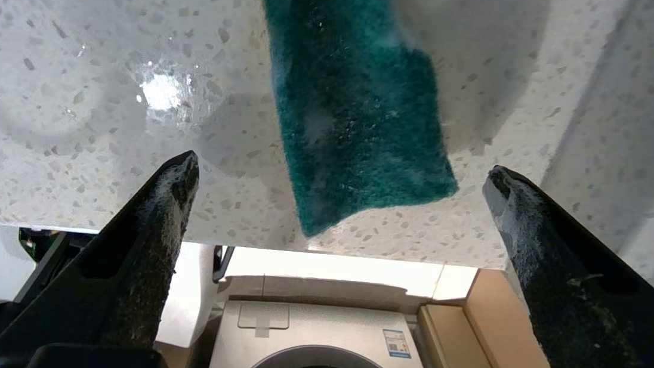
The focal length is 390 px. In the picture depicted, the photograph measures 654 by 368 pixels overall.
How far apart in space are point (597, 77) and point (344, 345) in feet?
3.586

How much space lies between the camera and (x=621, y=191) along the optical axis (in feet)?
0.394

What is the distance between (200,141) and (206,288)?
970 mm

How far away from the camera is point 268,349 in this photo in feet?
3.486

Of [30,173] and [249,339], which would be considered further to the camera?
[249,339]

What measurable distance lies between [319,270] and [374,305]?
0.735 feet

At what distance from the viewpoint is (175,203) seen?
101 millimetres

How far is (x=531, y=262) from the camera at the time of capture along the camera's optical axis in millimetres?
98

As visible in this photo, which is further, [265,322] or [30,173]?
[265,322]

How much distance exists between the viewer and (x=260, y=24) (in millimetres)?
120

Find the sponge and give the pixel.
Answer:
[355,104]

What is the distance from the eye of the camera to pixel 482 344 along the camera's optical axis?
1163 mm

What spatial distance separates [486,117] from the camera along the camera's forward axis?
13.9cm

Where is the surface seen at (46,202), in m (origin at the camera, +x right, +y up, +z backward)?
(-0.108, -0.007, -0.142)

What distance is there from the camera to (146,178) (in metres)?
0.141

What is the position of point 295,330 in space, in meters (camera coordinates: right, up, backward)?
(-0.094, -0.435, -1.134)

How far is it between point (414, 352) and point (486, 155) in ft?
3.649

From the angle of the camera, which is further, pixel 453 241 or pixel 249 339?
pixel 249 339
